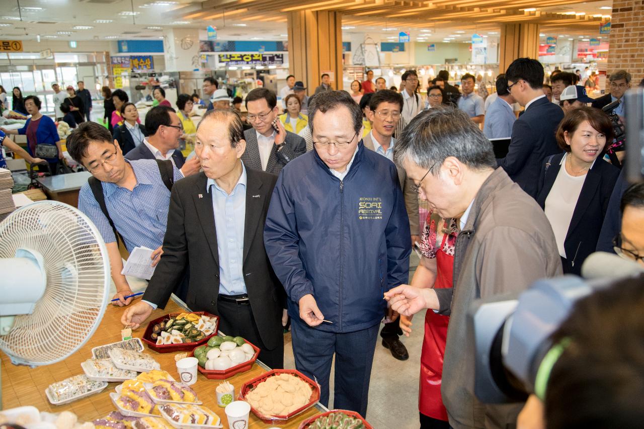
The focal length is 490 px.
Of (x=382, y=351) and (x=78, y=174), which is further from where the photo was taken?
(x=78, y=174)

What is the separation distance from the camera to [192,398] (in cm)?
164

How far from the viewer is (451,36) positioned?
28.2 m

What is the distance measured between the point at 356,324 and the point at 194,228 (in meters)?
0.87

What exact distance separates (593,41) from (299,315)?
35170mm

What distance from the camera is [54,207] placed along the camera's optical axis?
1.27m

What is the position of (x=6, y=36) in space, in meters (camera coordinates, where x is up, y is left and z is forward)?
(6.69, 11.89, 18.44)

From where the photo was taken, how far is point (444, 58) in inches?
1337

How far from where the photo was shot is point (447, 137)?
4.81 ft

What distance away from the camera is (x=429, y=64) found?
33125 millimetres

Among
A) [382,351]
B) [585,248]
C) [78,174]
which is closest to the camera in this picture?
[585,248]

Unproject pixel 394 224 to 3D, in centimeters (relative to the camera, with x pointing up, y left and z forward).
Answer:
(-5, -33, 224)

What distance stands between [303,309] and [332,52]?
12.6m

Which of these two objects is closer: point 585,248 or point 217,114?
point 217,114

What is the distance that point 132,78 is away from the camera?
15.6m

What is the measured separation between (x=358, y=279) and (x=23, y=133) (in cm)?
950

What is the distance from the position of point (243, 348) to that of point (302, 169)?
0.80 metres

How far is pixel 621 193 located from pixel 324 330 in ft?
5.55

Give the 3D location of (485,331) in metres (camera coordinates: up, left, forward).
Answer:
(-0.16, -0.22, 0.67)

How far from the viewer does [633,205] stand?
1442mm

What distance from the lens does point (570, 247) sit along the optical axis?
3.00 meters

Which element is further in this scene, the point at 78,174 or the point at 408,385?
the point at 78,174

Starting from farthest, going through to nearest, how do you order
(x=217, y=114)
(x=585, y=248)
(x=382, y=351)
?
(x=382, y=351) > (x=585, y=248) > (x=217, y=114)
